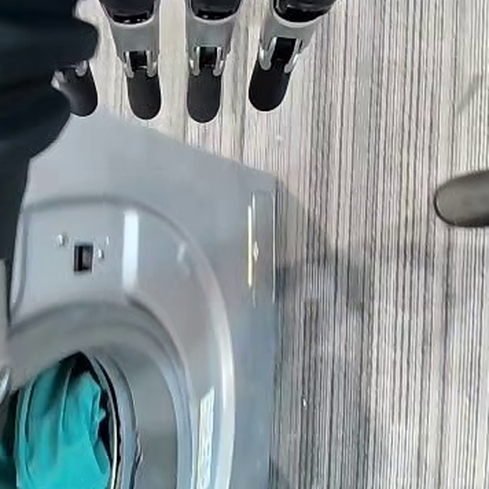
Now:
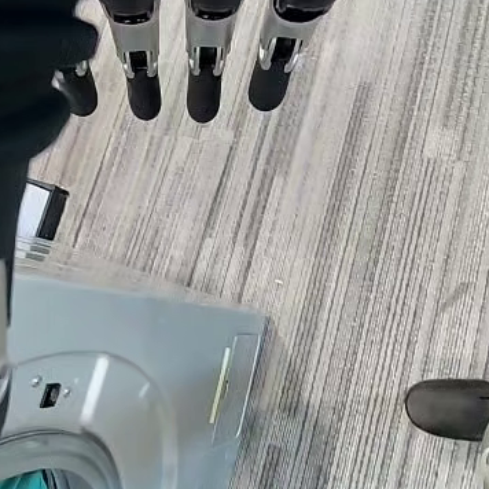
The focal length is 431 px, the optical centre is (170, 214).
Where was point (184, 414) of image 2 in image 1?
[224, 276]
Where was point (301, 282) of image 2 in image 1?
[303, 131]
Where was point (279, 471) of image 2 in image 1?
[321, 322]
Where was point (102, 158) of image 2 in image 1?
hidden
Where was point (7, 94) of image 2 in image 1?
on the gripper
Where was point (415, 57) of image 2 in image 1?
out of view
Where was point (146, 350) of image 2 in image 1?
[173, 205]
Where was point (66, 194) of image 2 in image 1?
hidden
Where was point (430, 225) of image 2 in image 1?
[431, 25]
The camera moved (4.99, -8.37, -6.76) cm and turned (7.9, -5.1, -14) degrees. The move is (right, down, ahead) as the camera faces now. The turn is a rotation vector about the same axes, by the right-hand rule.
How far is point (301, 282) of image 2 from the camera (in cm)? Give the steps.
In image 1: (303, 131)
Lens distortion: small
Without the rotation = (303, 131) rotated by (-7.9, 5.1, 14) degrees = (354, 229)
Shift in x = 354 - 301 = 53 px
Pixels from centre = 354 - 170 = 184 px
Depth = (focal length * move right - pixels from centre * move ahead) / shift = (431 * 4.99 - 184 * (-6.76)) / 53 = (2150.69 - (-1243.84)) / 53 = 3394.53 / 53 = 64.0 cm
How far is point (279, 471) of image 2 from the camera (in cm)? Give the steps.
In image 1: (321, 322)
Lens distortion: small
Without the rotation = (321, 322) rotated by (-7.9, 5.1, 14) degrees = (333, 434)
Shift in x = 333 - 279 = 54 px
Pixels from centre = 333 - 170 = 163 px
Depth = (focal length * move right - pixels from centre * move ahead) / shift = (431 * 4.99 - 163 * (-6.76)) / 54 = (2150.69 - (-1101.88)) / 54 = 3252.57 / 54 = 60.2 cm
